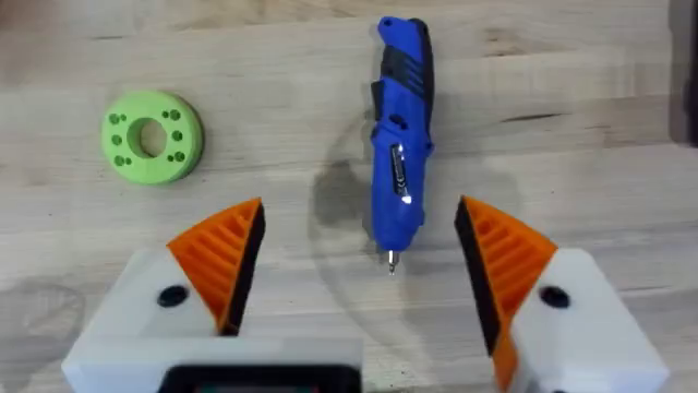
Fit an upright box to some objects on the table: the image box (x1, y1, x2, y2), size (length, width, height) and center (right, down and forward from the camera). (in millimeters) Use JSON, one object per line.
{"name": "green plastic ring", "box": [101, 92, 203, 184], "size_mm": [91, 81, 21], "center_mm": [-183, -55, 379]}

